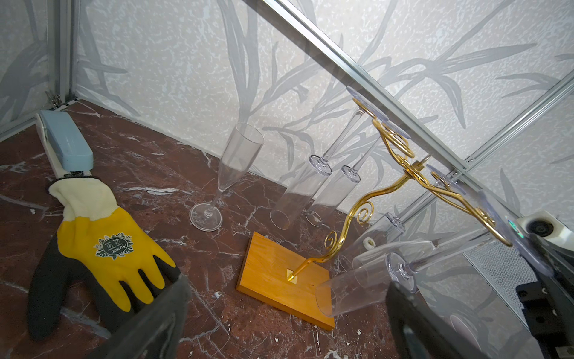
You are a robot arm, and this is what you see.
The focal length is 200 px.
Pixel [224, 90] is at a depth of 53.0 centimeters.
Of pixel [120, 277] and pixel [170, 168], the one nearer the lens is pixel [120, 277].
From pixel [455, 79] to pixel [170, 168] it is 82.7 centimeters.
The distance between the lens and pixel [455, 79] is 60.1 centimeters.
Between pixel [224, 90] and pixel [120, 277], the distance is 43.7 centimeters.
